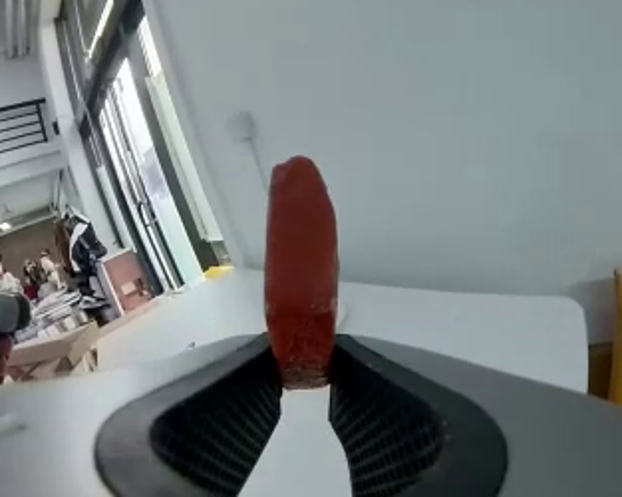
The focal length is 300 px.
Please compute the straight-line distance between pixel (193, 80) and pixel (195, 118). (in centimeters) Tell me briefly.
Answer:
The distance of pixel (193, 80) from pixel (195, 118) is about 14.6 centimeters.
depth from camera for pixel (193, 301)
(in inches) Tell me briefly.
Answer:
Pixel (193, 301) has a depth from the camera of 38.5 inches.
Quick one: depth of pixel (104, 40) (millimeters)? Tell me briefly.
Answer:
Pixel (104, 40) appears at a camera distance of 1804 millimeters.
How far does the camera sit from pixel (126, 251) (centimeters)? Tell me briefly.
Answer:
The distance between the lens and pixel (126, 251) is 321.9 centimeters.
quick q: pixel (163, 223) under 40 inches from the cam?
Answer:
nope
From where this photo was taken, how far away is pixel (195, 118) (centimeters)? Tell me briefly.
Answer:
The range from the camera to pixel (195, 118) is 104.0 centimeters.
